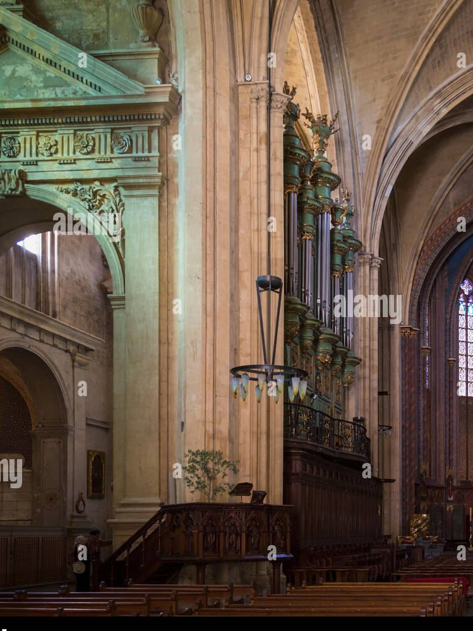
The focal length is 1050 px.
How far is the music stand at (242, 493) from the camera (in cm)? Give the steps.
Endpoints: (228, 492), (252, 492)
Real size ≈ 33.9 cm
Size in pixels = 252 - 228 = 24 px
Depth = focal length · real size / size in pixels = 1050 · 33.9 / 24 = 1483.1 cm
